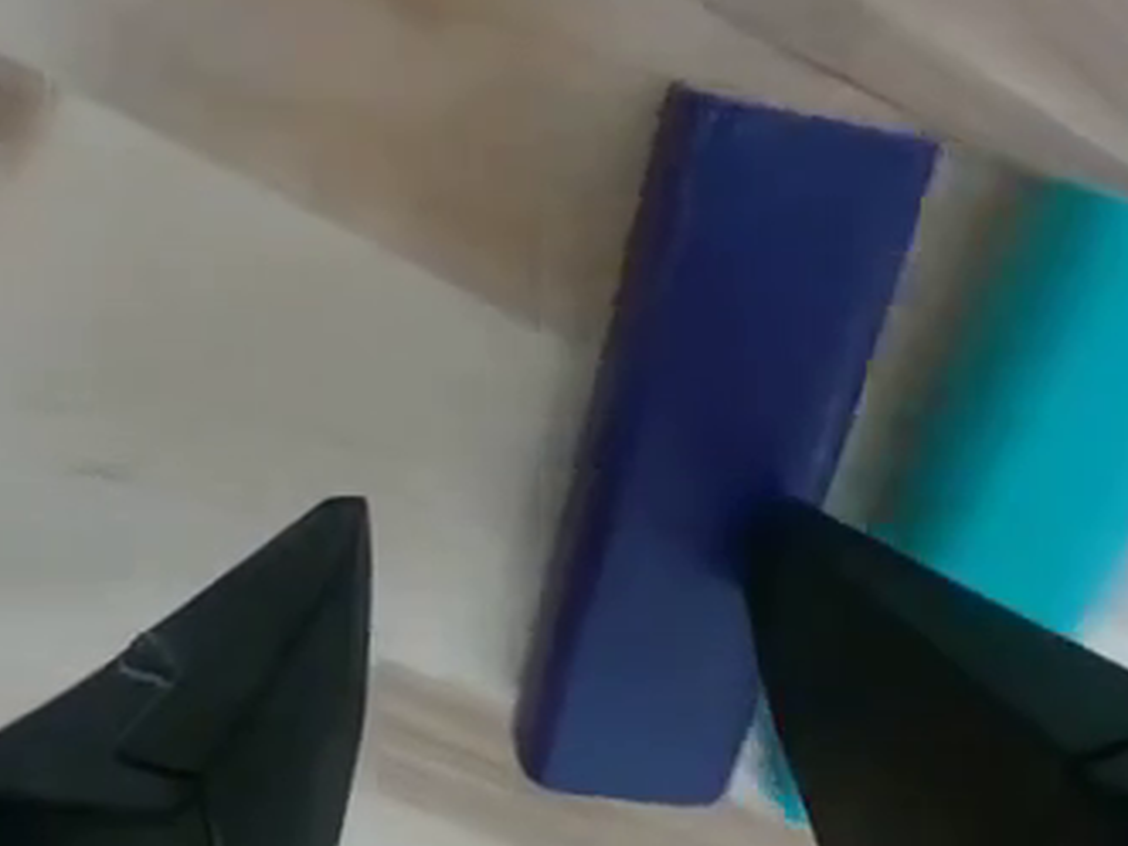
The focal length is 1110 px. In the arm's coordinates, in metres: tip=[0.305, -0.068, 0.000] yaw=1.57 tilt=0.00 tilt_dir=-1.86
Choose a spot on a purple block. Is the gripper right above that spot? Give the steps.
Purple block: at (721, 443)
Going straight down, the gripper lands at: (584, 524)
Gap right in the picture ≈ 0.014 m
Gap up in the picture ≈ 0.010 m
Picture right, in the arm's axes = (cos(yaw), sin(yaw)) = (cos(1.57), sin(1.57)) = (0.001, 1.000)
Picture up, in the arm's axes = (-sin(yaw), cos(yaw)) = (-1.000, 0.001)
Move = gap right × picture right + gap up × picture up = 0.014 × (0.001, 1.000) + 0.010 × (-1.000, 0.001) = (-0.010, 0.014) m
Goal = tip + move = (0.305, -0.068) + (-0.010, 0.014) = (0.295, -0.054) m
Length of the move = √((-0.010)² + 0.014²) = 0.017 m
Lined up (within 0.02 m)? 0.017 < 0.02, so yes
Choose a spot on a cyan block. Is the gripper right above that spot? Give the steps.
Cyan block: at (1068, 409)
Going straight down, the gripper lands at: (584, 524)
Gap right in the picture ≈ 0.047 m
Gap up in the picture ≈ 0.014 m
Picture right, in the arm's axes = (cos(yaw), sin(yaw)) = (cos(1.57), sin(1.57)) = (0.001, 1.000)
Picture up, in the arm's axes = (-sin(yaw), cos(yaw)) = (-1.000, 0.001)
Move = gap right × picture right + gap up × picture up = 0.047 × (0.001, 1.000) + 0.014 × (-1.000, 0.001) = (-0.014, 0.047) m
Goal = tip + move = (0.305, -0.068) + (-0.014, 0.047) = (0.291, -0.021) m
Length of the move = √((-0.014)² + 0.047²) = 0.049 m
Lined up (within 0.02 m)? 0.049 ≥ 0.02, so no
